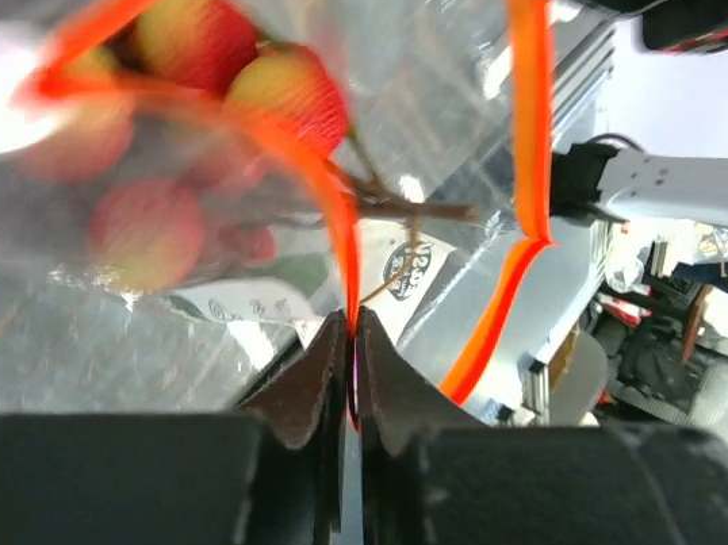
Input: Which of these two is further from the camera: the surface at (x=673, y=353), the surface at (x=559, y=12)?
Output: the surface at (x=673, y=353)
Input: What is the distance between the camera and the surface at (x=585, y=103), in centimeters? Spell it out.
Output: seventy-eight centimetres
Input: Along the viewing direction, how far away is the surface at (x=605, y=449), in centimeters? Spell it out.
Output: three centimetres
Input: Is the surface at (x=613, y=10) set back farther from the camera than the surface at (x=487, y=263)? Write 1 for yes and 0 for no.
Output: 0
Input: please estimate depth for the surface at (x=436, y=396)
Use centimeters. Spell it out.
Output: nine centimetres
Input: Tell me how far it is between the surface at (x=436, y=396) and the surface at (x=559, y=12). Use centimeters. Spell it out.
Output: sixty-four centimetres
